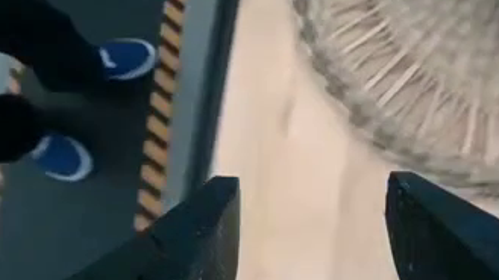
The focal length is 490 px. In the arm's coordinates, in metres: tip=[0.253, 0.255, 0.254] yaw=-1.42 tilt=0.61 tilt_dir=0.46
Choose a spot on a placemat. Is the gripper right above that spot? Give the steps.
Placemat: at (475, 85)
Where the gripper would land: (359, 202)
Gap right in the picture ≈ 0.088 m
Gap up in the picture ≈ 0.085 m
Picture right, in the arm's axes = (cos(yaw), sin(yaw)) = (cos(-1.42), sin(-1.42)) = (0.150, -0.989)
Picture up, in the arm's axes = (-sin(yaw), cos(yaw)) = (0.989, 0.150)
Move = gap right × picture right + gap up × picture up = 0.088 × (0.150, -0.989) + 0.085 × (0.989, 0.150) = (0.097, -0.074) m
Goal = tip + move = (0.253, 0.255) + (0.097, -0.074) = (0.350, 0.181) m
Length of the move = √(0.097² + (-0.074)²) = 0.122 m
Lined up (within 0.02 m)? 0.122 ≥ 0.02, so no
